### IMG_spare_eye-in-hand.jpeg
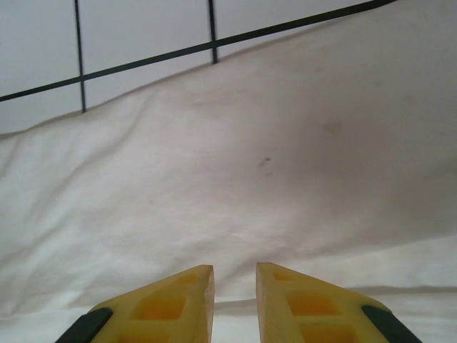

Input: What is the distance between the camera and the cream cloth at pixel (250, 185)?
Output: 15.3 centimetres
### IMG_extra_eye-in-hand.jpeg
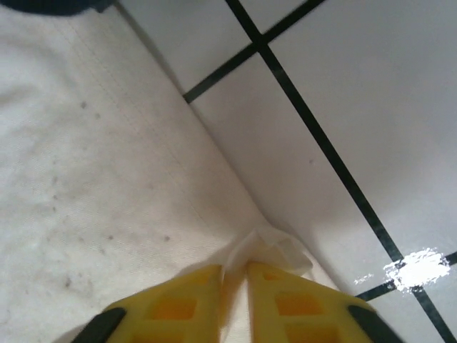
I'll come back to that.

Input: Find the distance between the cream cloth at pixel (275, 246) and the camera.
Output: 10.5 centimetres
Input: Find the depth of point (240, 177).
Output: 10.8 centimetres
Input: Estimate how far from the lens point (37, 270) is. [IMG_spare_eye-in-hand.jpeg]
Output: 20.8 centimetres
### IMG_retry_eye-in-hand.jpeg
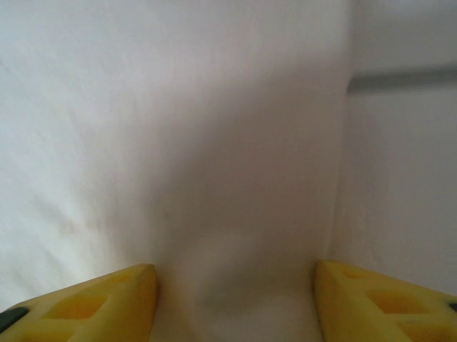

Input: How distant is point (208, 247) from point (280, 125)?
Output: 5.0 centimetres
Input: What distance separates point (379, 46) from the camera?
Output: 9.8 centimetres
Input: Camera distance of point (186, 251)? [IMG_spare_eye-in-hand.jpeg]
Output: 16.7 centimetres
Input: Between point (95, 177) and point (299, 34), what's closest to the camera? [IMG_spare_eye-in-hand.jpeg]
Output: point (299, 34)
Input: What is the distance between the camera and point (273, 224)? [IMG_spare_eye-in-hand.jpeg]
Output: 14.9 centimetres
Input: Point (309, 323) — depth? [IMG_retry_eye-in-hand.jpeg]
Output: 9.9 centimetres
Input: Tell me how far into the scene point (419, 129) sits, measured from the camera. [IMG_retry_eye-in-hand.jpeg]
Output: 9.4 centimetres
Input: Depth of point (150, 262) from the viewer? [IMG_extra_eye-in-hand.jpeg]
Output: 12.2 centimetres
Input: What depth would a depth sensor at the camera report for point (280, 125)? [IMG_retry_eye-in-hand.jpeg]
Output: 9.9 centimetres
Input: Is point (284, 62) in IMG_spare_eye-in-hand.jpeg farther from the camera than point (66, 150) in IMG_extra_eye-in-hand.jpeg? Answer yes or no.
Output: yes
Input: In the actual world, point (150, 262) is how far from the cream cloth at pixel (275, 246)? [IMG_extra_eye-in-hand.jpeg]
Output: 5.5 centimetres
